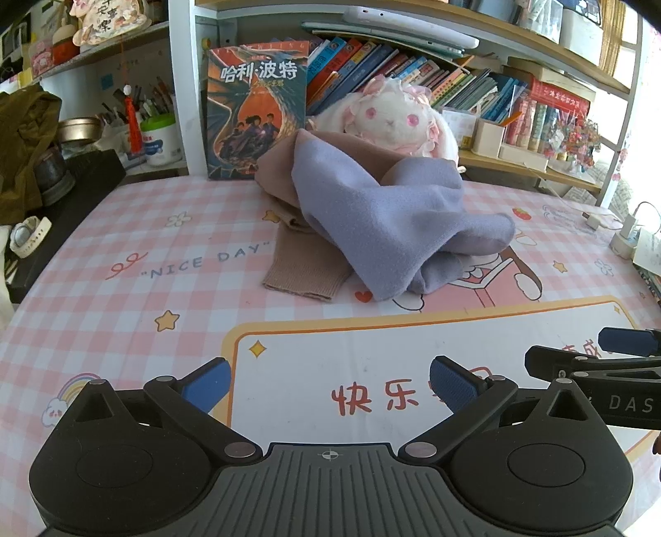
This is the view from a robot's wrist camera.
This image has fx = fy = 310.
| camera-to-point at (264, 333) distance | 25 cm |
| depth margin the point at (520, 162) over the point at (545, 340) | 26 cm |
| camera-to-point at (364, 378) distance | 23 cm |
| estimated 3D distance, the point at (342, 123) to the point at (545, 340) | 40 cm |
| range the point at (364, 378) to the point at (262, 433) | 9 cm |
